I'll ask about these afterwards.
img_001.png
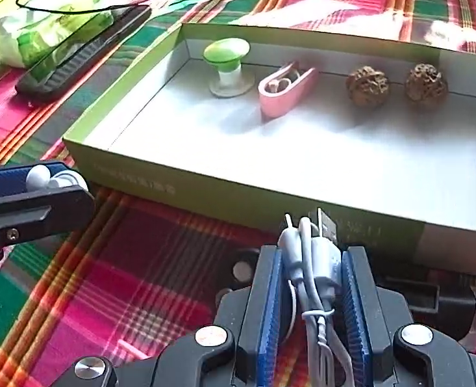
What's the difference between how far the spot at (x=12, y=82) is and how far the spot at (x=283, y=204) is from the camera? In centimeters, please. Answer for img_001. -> approx. 20.4 centimeters
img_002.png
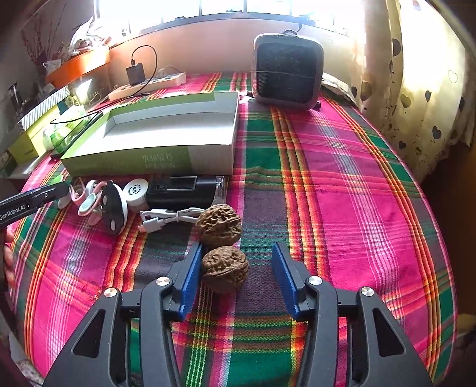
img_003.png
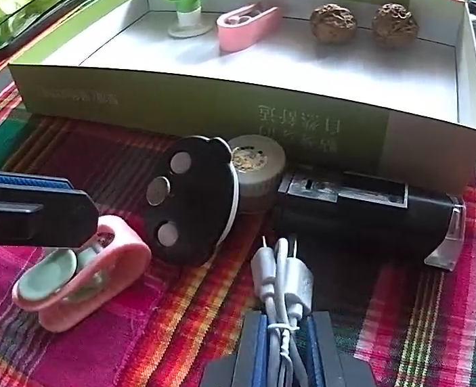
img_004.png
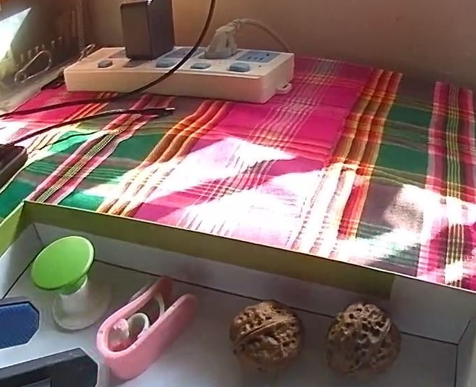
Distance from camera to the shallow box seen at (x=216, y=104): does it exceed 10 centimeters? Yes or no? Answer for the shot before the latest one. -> yes
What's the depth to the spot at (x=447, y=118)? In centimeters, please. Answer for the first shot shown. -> approx. 22.9 centimeters
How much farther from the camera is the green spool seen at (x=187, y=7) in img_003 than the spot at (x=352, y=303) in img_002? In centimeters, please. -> 20.0 centimeters
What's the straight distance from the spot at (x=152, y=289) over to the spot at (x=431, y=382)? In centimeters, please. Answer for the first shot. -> approx. 15.4 centimeters
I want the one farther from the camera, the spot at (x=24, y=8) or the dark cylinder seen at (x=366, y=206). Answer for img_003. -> the spot at (x=24, y=8)
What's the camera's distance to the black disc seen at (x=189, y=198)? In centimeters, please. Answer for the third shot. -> approx. 14.5 centimeters
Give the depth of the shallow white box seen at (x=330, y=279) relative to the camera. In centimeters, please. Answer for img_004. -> approx. 16.7 centimeters
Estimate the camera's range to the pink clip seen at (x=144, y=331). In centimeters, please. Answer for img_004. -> approx. 16.8 centimeters
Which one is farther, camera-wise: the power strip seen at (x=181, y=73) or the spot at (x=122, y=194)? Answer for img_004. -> the power strip seen at (x=181, y=73)
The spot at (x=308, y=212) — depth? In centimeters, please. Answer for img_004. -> approx. 24.3 centimeters
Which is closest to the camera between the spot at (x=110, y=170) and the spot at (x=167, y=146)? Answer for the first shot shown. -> the spot at (x=110, y=170)
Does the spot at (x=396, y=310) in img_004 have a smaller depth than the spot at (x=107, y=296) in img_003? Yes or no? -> no
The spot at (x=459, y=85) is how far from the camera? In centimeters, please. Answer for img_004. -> approx. 41.5 centimeters
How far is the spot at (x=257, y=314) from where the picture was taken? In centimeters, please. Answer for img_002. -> approx. 9.9 centimeters
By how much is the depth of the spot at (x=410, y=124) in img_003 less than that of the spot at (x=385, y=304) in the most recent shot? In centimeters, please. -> 2.2 centimeters
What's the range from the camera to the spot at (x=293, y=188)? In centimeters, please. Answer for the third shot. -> approx. 14.3 centimeters
